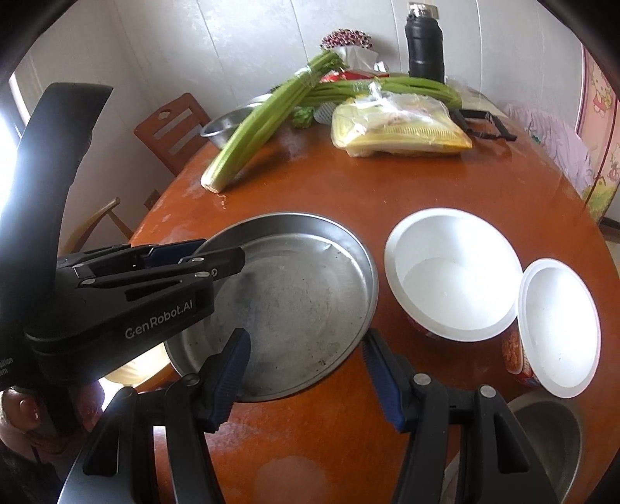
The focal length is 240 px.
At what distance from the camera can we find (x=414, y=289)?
0.18 meters

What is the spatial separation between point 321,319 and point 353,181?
221mm

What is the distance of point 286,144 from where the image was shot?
0.40 meters

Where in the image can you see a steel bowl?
(542, 446)

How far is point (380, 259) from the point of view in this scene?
21.6 cm

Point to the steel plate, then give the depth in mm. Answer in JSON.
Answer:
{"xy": [294, 295], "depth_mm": 143}

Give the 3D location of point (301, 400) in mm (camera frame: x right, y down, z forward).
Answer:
(-4, 97, 160)

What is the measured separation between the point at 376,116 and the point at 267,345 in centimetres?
32.1

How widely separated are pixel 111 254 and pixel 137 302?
0.09m

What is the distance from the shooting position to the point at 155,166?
1.01m

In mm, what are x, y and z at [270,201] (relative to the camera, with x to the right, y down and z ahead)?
(-49, -91, 301)

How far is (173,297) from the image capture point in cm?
7.6

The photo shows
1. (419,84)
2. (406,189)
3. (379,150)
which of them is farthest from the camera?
(419,84)

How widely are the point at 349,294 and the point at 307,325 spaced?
29 mm

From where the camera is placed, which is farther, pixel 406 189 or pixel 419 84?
pixel 419 84

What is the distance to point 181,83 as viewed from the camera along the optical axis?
2.643 ft

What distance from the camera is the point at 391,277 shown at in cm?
14.4

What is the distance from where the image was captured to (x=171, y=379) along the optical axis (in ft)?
0.52

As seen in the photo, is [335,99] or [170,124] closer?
[335,99]
